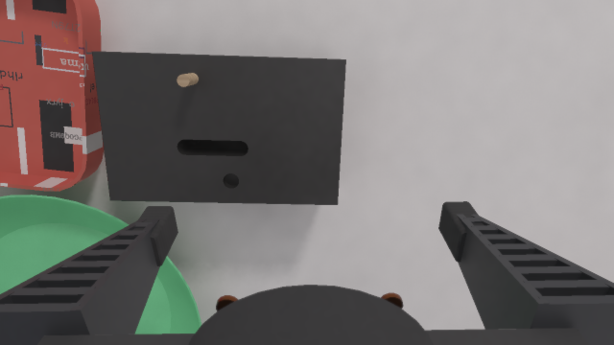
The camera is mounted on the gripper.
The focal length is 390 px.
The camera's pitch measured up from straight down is 17°.
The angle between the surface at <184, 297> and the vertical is 50°.
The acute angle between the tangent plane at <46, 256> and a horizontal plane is 0°.
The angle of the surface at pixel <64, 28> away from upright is 90°.
